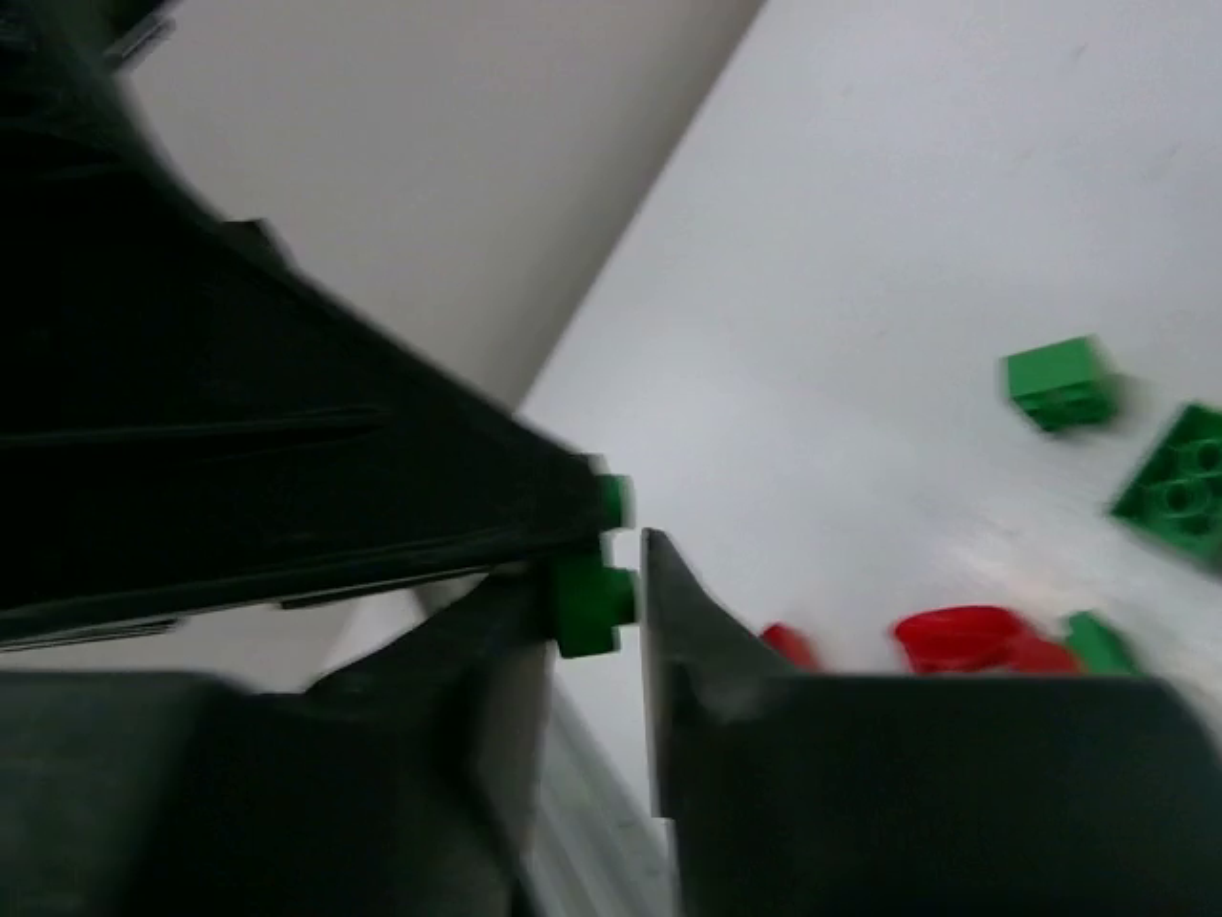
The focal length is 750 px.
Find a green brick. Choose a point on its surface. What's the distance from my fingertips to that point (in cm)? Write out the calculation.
Where the fingertips would meet: at (598, 549), depth ≈ 14.9 cm
Green brick: at (1062, 383), depth ≈ 27.3 cm
Forward = object depth - fingertip depth = 27.3 - 14.9 = 12.4 cm
Right of the fingertips ≈ 16.6 cm
Down from the fingertips ≈ -4.5 cm
Straight-line distance = √(forward² + right² + down²) = √(12.4² + 16.6² + (-4.5)²) = 21.2 cm
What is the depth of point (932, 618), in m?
0.276
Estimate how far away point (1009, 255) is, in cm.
34.5
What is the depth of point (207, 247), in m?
0.107
